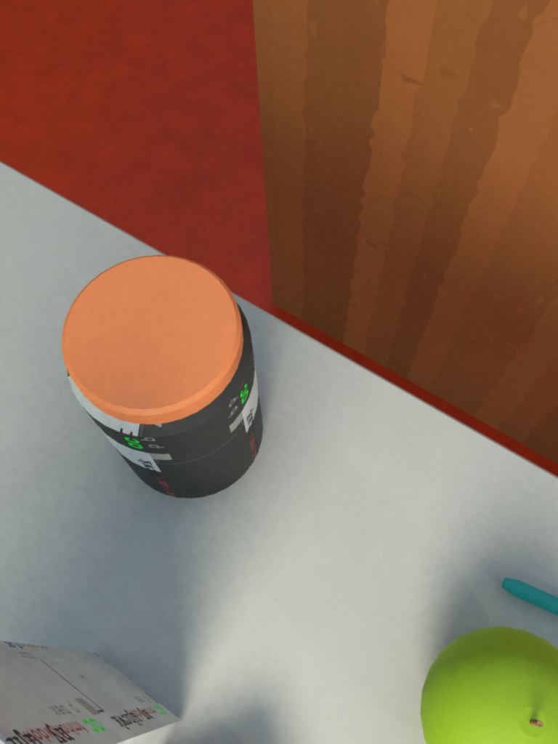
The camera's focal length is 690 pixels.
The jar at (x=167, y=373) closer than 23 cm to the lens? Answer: No
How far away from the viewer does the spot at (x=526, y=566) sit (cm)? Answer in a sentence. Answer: The spot at (x=526, y=566) appears at a camera distance of 39.1 cm.
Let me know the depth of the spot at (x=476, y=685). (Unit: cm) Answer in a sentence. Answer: The distance between the lens and the spot at (x=476, y=685) is 30.5 cm.
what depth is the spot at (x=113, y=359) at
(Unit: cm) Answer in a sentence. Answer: Along the camera's viewing axis, the spot at (x=113, y=359) is 29.7 cm out.
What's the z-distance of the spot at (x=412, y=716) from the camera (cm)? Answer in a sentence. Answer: The camera is separated from the spot at (x=412, y=716) by 36.2 cm.
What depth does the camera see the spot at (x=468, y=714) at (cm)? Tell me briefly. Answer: The depth at the spot at (x=468, y=714) is 30.1 cm.
